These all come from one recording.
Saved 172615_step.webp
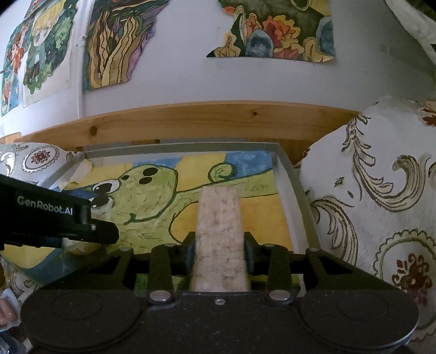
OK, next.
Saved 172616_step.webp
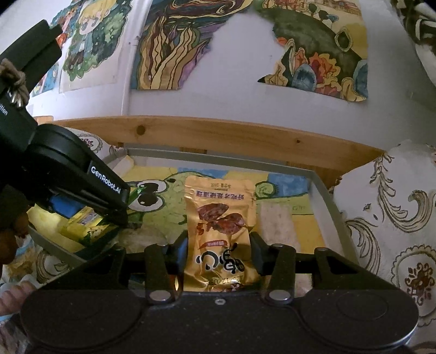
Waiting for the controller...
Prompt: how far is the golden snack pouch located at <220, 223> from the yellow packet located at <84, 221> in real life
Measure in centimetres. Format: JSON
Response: {"result_cm": 14.1}

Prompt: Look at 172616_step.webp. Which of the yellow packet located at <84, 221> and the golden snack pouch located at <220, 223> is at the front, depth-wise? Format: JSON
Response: {"result": "golden snack pouch"}

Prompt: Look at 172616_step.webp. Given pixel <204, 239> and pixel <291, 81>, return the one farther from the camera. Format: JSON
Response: {"result": "pixel <291, 81>"}

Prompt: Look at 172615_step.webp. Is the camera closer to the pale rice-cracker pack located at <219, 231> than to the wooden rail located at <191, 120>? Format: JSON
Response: {"result": true}

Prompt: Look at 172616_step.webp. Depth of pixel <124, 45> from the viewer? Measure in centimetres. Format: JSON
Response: {"result_cm": 37.7}

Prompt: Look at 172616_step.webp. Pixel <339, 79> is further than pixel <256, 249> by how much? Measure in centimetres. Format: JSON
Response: {"result_cm": 21.5}

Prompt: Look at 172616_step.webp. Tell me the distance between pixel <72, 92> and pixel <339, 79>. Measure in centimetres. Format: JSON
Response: {"result_cm": 69.6}

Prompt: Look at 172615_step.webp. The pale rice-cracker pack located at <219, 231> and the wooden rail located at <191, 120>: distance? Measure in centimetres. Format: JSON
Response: {"result_cm": 21.2}

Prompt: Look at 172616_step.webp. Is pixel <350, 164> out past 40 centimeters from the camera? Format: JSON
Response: {"result": false}

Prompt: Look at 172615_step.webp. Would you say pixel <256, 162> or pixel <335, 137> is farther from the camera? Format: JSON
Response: {"result": "pixel <256, 162>"}

